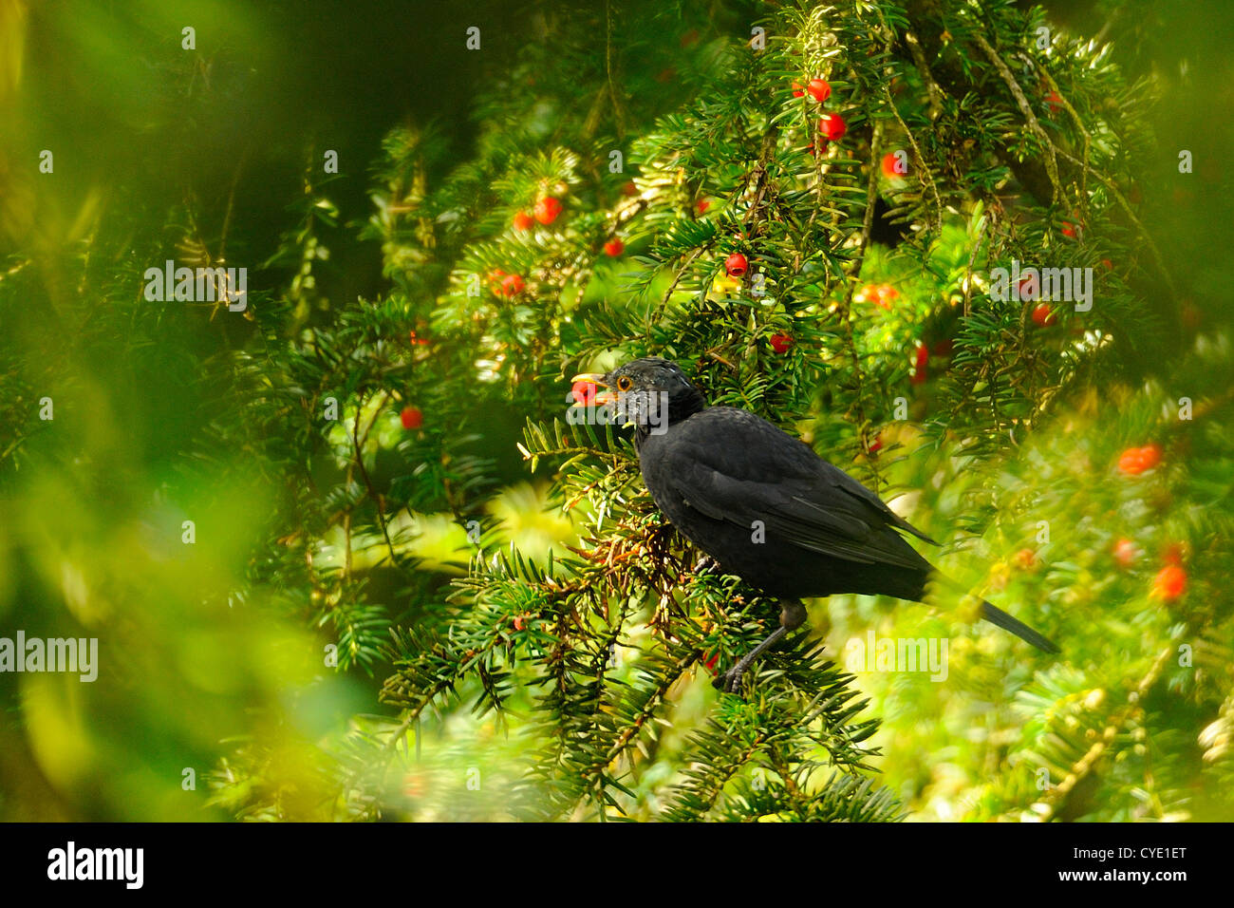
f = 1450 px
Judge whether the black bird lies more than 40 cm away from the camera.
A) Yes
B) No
A

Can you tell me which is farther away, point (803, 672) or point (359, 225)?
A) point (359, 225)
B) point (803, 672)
A

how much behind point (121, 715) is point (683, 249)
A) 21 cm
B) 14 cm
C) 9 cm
C

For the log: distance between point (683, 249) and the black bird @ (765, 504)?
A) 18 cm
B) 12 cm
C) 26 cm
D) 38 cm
B

